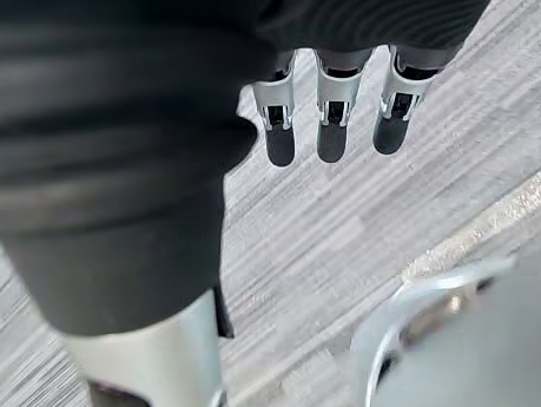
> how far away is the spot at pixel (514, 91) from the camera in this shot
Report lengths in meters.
Approximately 0.503 metres
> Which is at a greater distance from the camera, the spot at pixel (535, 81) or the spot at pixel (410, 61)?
The spot at pixel (535, 81)
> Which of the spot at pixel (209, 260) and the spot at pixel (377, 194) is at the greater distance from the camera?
The spot at pixel (377, 194)
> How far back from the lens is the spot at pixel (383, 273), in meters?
Approximately 0.557 metres
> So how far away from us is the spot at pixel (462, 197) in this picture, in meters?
Approximately 0.518 metres
